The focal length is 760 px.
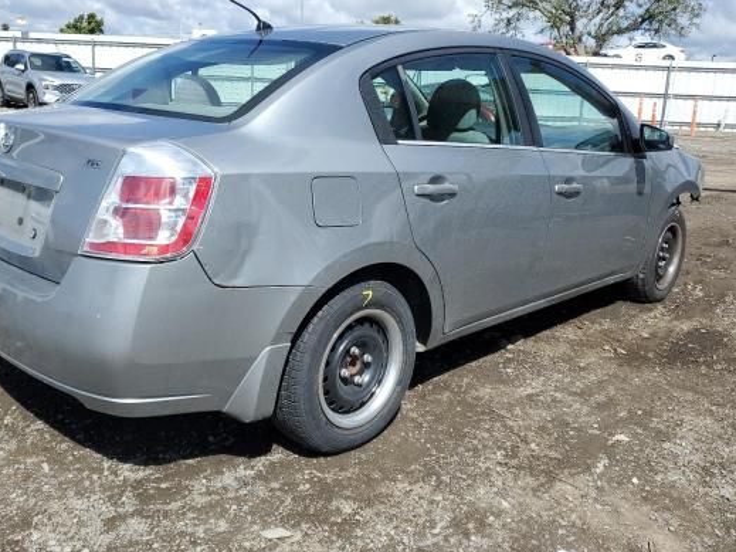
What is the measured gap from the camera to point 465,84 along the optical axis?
3471 millimetres

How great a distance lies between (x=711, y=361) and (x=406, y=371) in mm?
2107

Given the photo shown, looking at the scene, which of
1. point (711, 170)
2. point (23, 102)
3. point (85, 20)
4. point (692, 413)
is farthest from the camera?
point (85, 20)

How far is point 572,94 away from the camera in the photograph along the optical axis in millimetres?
4333

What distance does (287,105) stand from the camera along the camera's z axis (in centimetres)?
275

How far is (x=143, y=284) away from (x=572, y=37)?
46.1 metres

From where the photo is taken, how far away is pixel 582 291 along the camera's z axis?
4.38 meters

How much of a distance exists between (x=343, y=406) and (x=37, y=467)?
1.19 meters

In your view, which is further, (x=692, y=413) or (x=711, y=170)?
(x=711, y=170)

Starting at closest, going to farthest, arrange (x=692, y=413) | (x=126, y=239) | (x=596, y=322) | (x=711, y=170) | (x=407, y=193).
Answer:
(x=126, y=239) → (x=407, y=193) → (x=692, y=413) → (x=596, y=322) → (x=711, y=170)

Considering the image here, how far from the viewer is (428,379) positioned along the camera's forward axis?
154 inches

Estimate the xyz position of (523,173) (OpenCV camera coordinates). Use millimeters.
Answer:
(735, -482, 3588)

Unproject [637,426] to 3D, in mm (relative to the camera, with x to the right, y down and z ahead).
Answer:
(1234, 688, 3523)

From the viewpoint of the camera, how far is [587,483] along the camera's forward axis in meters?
3.01

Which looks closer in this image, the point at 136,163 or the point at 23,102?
the point at 136,163

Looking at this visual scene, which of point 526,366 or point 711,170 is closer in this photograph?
point 526,366

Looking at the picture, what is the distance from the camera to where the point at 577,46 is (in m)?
44.4

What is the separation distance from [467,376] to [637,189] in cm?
159

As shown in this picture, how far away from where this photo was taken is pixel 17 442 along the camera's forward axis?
302cm

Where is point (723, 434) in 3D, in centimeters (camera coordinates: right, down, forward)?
(161, 72, 349)

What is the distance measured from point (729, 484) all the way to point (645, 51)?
40.5 metres

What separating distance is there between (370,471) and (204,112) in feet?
5.02

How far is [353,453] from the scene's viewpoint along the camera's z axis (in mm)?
3130
